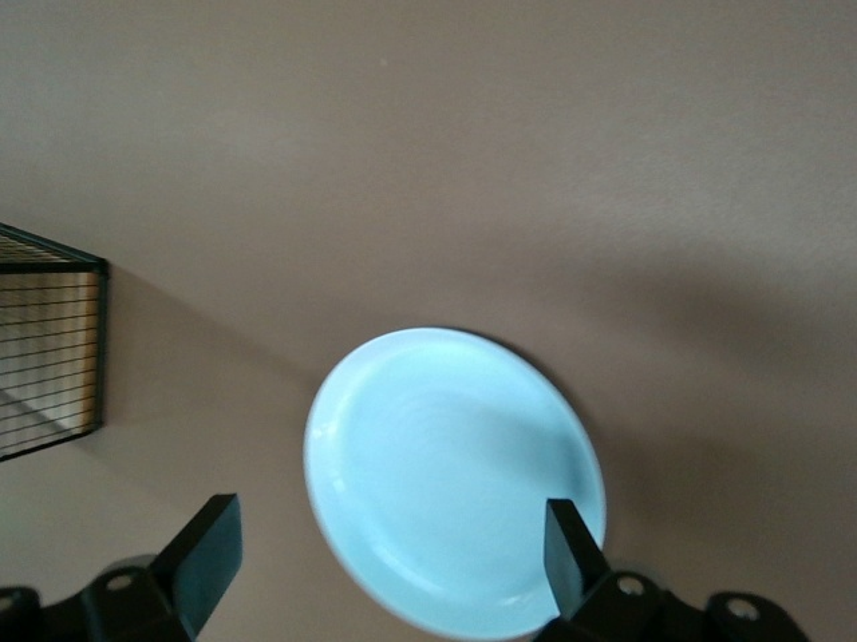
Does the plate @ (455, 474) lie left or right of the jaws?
right
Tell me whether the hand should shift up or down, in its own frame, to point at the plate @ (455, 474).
down
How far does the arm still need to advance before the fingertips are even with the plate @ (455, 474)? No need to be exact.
about 0.14 meters
